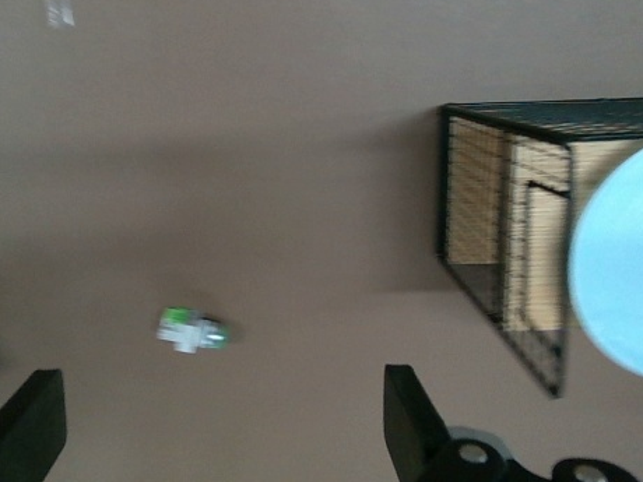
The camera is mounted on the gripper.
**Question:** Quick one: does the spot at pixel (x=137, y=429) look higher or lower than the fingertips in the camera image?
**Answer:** Lower

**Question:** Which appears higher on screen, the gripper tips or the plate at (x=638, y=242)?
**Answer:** The plate at (x=638, y=242)

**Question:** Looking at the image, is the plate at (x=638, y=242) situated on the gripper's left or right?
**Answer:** Right

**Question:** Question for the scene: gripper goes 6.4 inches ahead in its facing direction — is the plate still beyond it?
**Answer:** Yes

